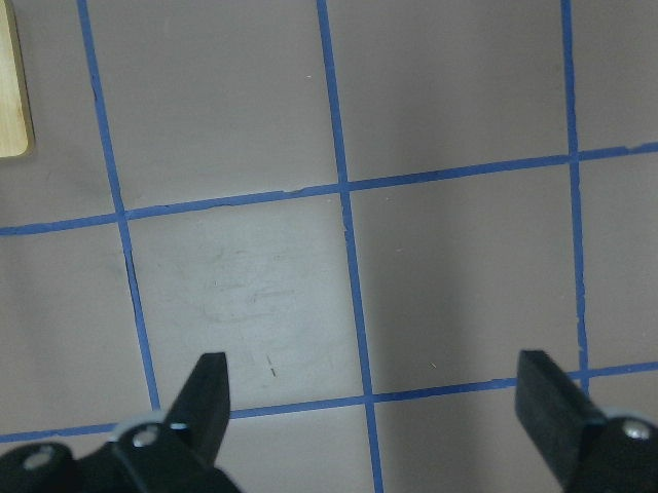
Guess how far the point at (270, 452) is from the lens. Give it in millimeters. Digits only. 551
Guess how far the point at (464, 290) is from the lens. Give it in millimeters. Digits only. 520
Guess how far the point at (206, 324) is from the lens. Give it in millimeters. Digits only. 530
